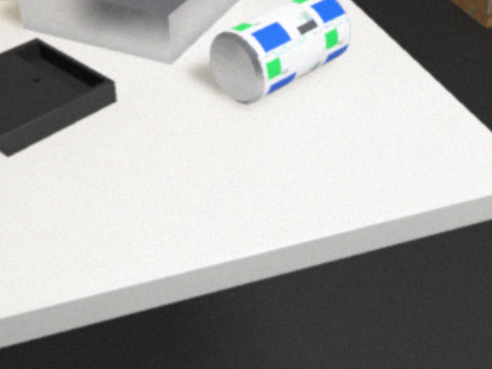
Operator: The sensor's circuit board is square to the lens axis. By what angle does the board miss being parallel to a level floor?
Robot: 51°
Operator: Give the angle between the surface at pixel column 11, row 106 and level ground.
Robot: 0°
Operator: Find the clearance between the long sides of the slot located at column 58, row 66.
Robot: 2.7cm
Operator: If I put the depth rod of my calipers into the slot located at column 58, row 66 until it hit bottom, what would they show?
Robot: 1.7cm
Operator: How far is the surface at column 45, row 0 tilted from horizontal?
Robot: 90°
